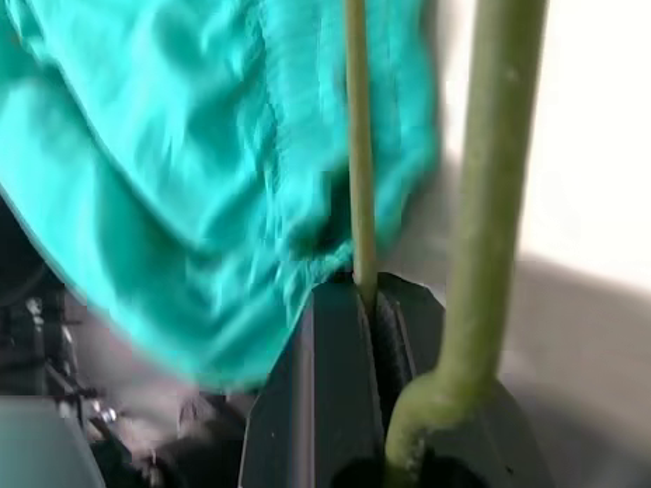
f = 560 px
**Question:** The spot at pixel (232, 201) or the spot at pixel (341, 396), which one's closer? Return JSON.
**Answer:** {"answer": "spot at pixel (341, 396)"}

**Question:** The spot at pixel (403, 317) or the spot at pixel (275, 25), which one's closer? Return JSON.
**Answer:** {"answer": "spot at pixel (403, 317)"}

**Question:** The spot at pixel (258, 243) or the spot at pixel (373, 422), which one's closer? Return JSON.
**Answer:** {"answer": "spot at pixel (373, 422)"}

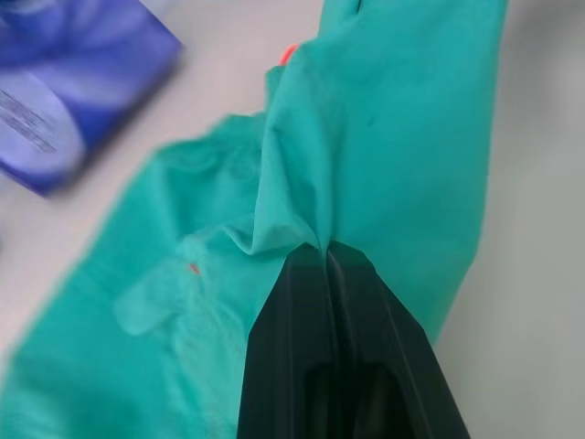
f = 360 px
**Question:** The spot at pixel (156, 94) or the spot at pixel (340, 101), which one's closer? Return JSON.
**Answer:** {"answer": "spot at pixel (340, 101)"}

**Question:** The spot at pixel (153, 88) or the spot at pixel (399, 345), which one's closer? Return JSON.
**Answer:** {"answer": "spot at pixel (399, 345)"}

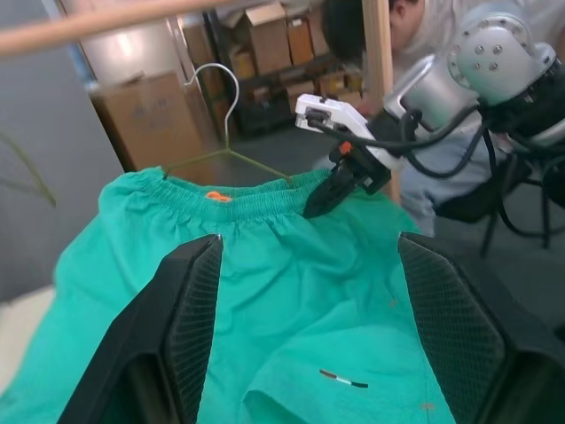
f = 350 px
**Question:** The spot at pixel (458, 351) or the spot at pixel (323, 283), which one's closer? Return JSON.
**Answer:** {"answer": "spot at pixel (458, 351)"}

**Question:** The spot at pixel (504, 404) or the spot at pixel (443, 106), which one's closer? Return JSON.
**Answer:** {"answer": "spot at pixel (504, 404)"}

